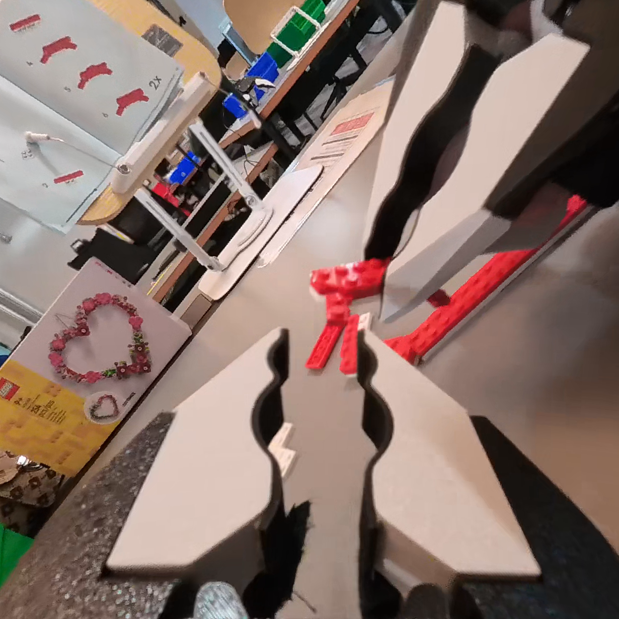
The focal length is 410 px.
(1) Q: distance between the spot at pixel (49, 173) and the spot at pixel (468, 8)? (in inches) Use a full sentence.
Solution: The distance separating the spot at pixel (49, 173) and the spot at pixel (468, 8) is roughly 17.1 inches.
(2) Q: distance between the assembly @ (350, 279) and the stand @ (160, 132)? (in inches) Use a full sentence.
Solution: The distance separating the assembly @ (350, 279) and the stand @ (160, 132) is roughly 16.8 inches.
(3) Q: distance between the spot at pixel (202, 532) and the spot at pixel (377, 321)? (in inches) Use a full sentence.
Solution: The distance separating the spot at pixel (202, 532) and the spot at pixel (377, 321) is roughly 8.2 inches.
